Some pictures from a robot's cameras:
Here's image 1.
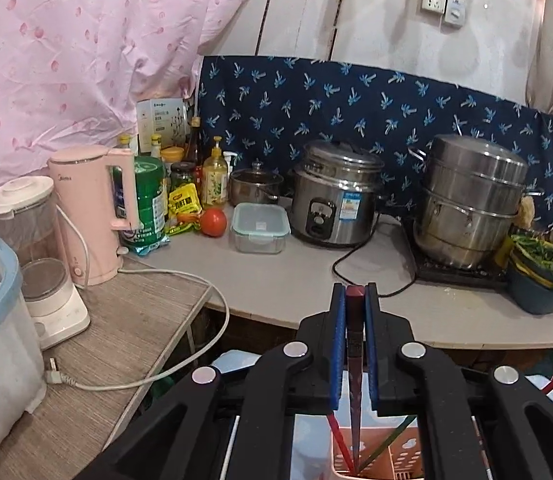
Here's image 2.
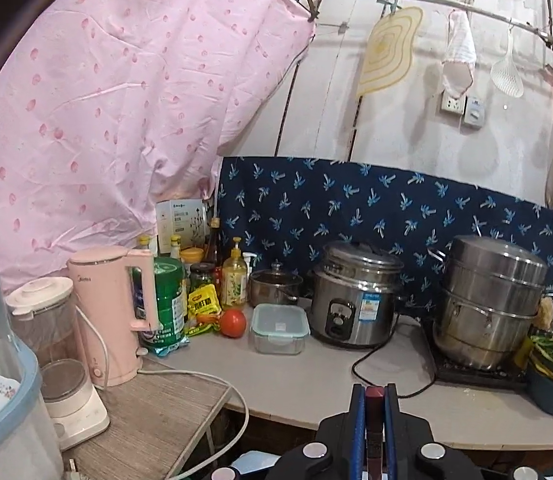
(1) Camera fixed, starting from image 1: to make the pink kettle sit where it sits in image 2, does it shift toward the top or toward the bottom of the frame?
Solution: toward the bottom
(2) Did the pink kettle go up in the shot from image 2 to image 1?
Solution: yes
